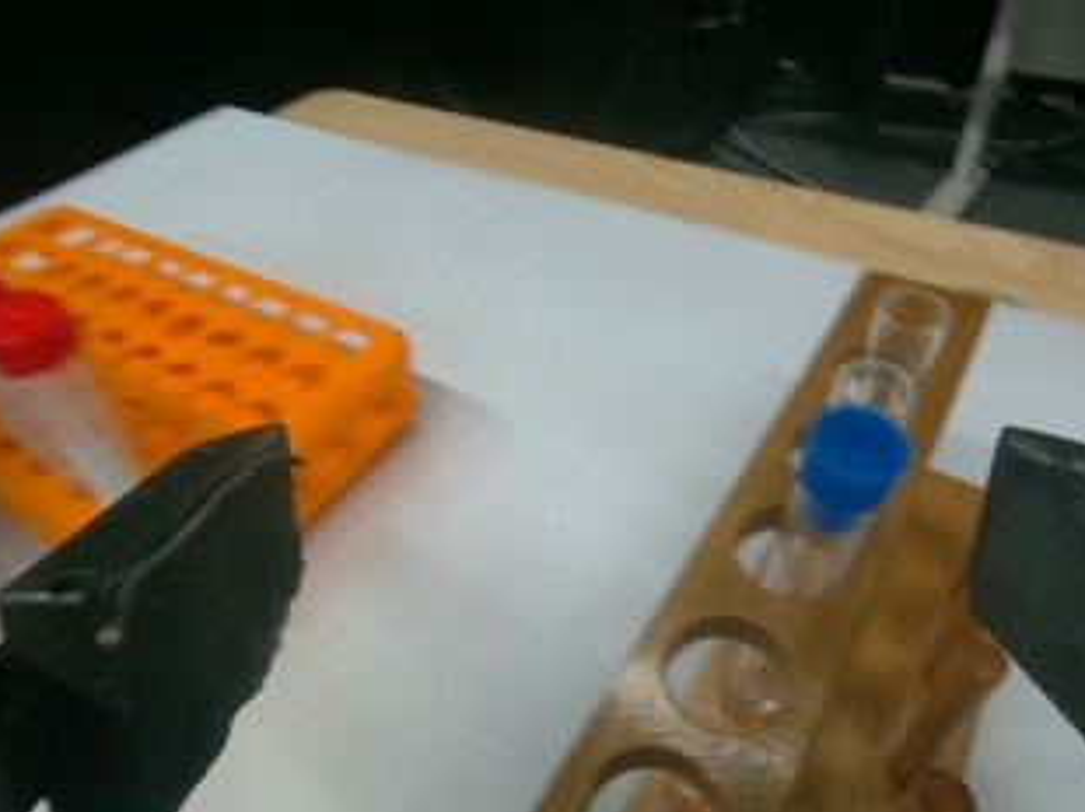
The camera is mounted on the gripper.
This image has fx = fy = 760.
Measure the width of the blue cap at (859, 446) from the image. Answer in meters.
0.015 m.

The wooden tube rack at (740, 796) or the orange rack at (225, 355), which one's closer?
The wooden tube rack.

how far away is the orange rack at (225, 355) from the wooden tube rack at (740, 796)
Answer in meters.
0.234 m.

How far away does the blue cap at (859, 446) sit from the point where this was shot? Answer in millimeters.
124 mm.

